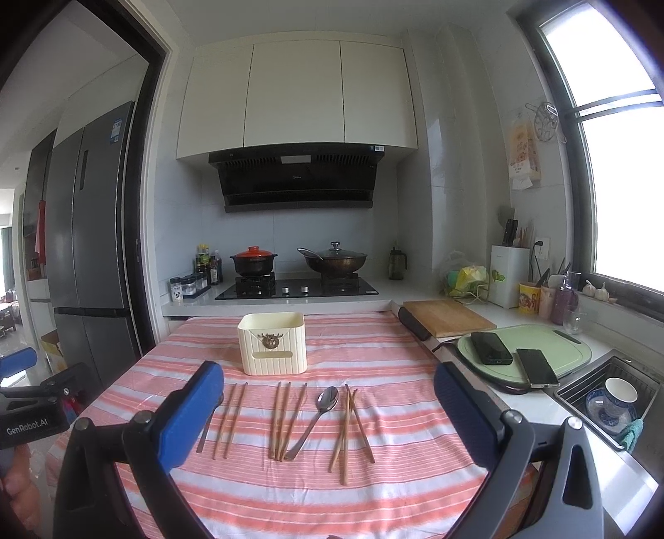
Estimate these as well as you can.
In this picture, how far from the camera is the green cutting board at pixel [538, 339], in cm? 51.0 cm.
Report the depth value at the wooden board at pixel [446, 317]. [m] Approximately 0.740 m.
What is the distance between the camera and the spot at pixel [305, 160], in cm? That's 123.1 cm.
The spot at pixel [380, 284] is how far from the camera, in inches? That's 54.3 in.
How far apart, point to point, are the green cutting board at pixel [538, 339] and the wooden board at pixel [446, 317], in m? 0.310 m
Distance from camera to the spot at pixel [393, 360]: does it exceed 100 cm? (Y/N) N
